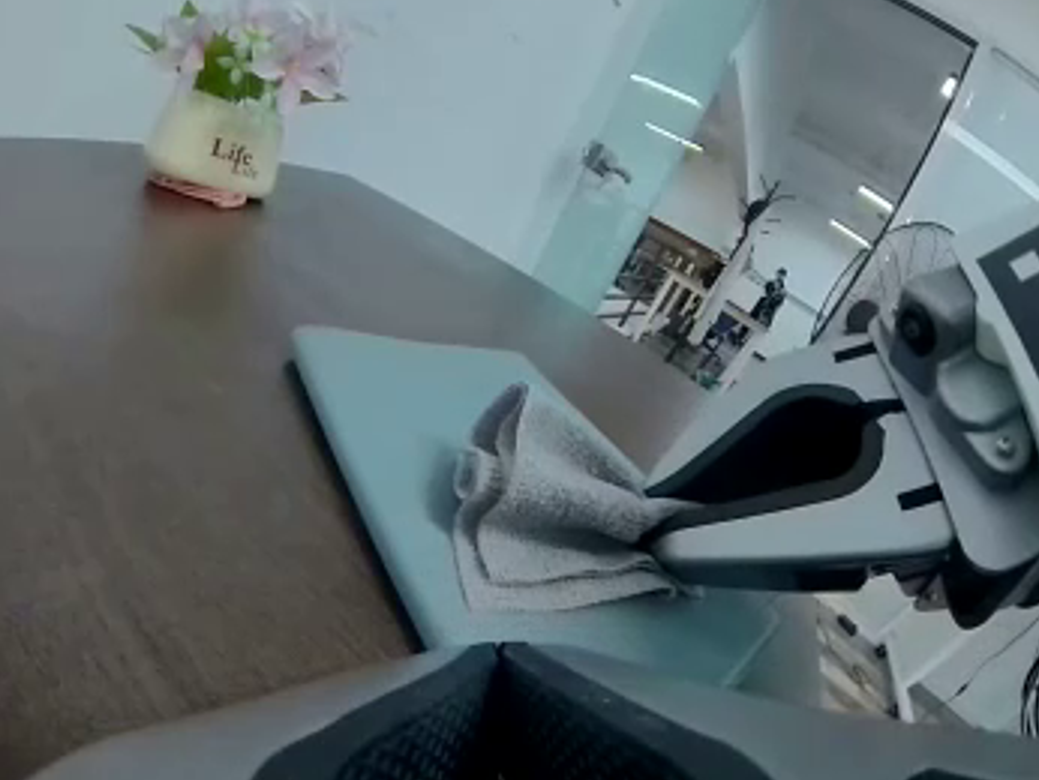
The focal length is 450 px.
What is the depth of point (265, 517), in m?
0.139
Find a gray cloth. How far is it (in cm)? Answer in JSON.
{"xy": [557, 508], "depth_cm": 14.2}
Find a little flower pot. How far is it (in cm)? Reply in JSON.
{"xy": [208, 145], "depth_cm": 31.9}
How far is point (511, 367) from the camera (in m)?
0.287
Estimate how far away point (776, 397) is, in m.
0.162
